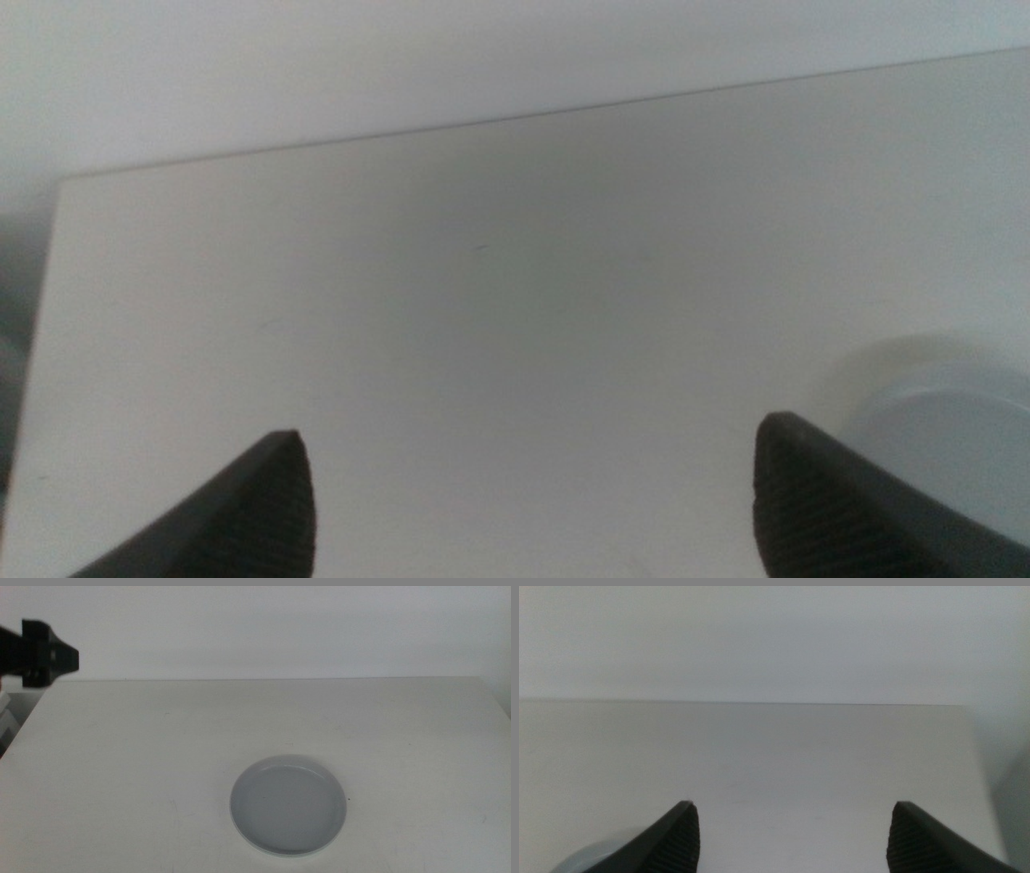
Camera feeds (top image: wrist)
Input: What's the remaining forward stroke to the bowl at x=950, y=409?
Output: 30.2 centimetres or so.
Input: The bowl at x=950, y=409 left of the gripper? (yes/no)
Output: no
